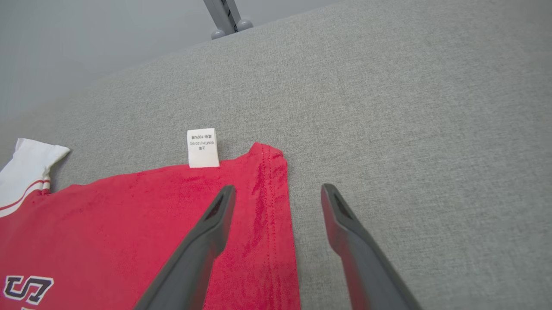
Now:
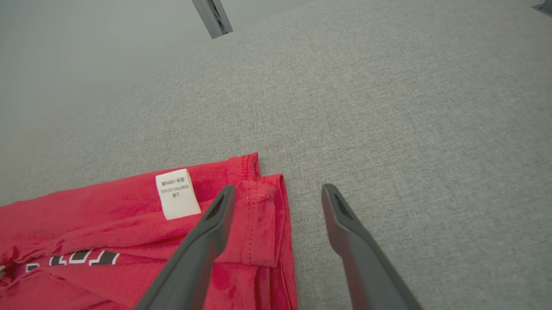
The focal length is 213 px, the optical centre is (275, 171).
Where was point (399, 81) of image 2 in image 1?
[456, 185]
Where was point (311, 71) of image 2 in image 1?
[341, 141]
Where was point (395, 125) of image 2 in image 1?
[446, 259]
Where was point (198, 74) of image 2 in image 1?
[195, 108]
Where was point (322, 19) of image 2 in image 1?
[356, 46]
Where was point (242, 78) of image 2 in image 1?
[252, 131]
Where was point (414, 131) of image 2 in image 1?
[468, 273]
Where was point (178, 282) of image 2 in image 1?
on the gripper
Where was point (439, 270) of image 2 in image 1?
out of view
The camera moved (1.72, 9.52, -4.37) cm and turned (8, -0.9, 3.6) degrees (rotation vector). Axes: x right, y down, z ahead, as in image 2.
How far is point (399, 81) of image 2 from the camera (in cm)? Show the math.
In image 1: (456, 185)
Lens distortion: small
Corrected for the turn = (456, 185) rotated by (-8, 0.9, -3.6) degrees = (466, 204)
Parallax in y = 204 - 81 = 123 px
Pixels from centre = 204 - 171 = 33 px
Depth = (focal length * move down - pixels from centre * move ahead) / parallax = (213 * 9.52 - 33 * (-4.37)) / 123 = (2027.76 - (-144.21)) / 123 = 2171.97 / 123 = 17.7 cm
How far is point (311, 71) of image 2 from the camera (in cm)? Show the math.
In image 1: (341, 141)
Lens distortion: small
Corrected for the turn = (341, 141) rotated by (-8, 0.9, -3.6) degrees = (343, 167)
Parallax in y = 167 - 71 = 96 px
Pixels from centre = 167 - 171 = -4 px
Depth = (focal length * move down - pixels from centre * move ahead) / parallax = (213 * 9.52 - (-4) * (-4.37)) / 96 = (2027.76 - 17.48) / 96 = 2010.28 / 96 = 20.9 cm
